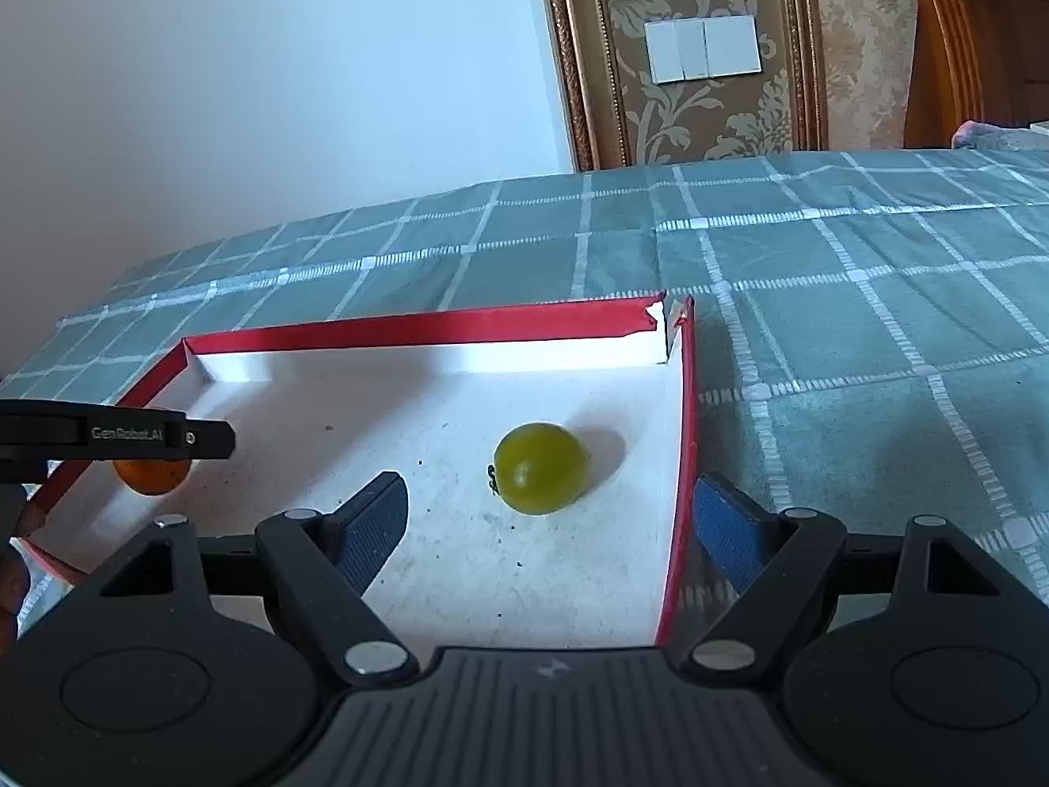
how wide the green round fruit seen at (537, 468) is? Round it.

3 cm.

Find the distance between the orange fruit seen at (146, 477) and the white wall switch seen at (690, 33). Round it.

80 cm.

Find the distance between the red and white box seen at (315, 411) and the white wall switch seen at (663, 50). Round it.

68 cm.

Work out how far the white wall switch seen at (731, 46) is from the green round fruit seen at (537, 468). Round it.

76 cm.

